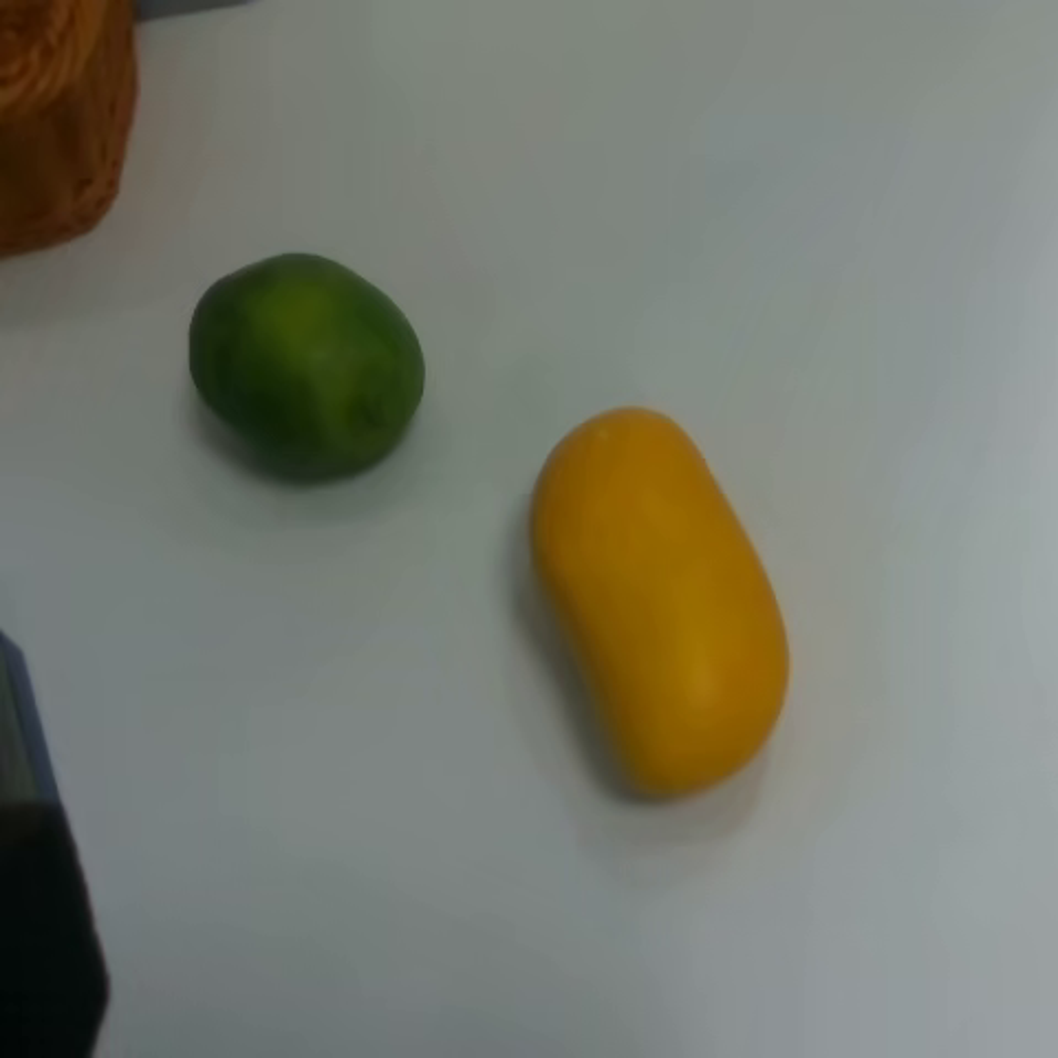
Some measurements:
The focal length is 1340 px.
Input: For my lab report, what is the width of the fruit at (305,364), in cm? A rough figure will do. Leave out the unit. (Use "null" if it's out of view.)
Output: 5
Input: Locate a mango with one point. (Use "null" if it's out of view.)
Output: (657,598)
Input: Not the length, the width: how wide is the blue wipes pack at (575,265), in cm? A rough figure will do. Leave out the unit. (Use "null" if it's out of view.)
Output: null
